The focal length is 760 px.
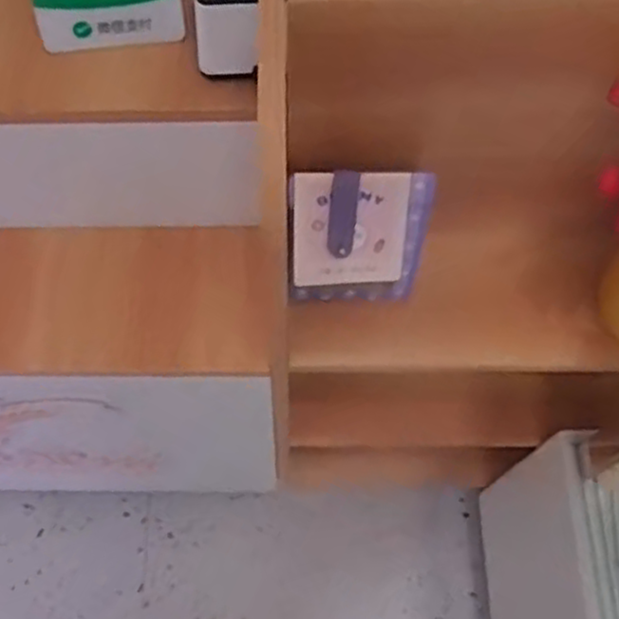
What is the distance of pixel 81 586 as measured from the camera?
1.277 meters

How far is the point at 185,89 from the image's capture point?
596mm

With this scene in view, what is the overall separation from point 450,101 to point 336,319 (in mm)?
212

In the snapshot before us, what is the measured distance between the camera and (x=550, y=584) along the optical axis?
3.902ft

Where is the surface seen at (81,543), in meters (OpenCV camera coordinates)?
(-0.404, 0.414, 1.304)

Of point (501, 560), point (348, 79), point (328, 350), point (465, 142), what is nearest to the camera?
point (348, 79)

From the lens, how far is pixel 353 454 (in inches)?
52.05

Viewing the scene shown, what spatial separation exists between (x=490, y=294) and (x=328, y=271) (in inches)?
6.94

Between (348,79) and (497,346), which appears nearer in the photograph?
(348,79)

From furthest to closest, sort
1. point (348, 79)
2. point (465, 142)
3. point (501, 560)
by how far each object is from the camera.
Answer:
point (501, 560) > point (465, 142) > point (348, 79)

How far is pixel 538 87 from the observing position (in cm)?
58.2

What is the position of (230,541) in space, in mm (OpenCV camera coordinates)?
(-139, 404, 1304)

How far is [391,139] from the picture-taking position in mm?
619

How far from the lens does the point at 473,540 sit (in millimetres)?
1267

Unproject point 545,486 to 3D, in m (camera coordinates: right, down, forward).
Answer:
(0.372, 0.282, 1.229)

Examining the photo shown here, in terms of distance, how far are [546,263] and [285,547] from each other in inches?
32.01

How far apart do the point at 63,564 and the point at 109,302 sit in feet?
2.479

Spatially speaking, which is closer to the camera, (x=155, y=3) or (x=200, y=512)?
(x=155, y=3)

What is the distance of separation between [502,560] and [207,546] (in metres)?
0.491

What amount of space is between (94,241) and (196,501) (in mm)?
732

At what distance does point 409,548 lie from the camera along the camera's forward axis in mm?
1293

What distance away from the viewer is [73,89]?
0.604 meters

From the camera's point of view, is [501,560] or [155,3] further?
[501,560]
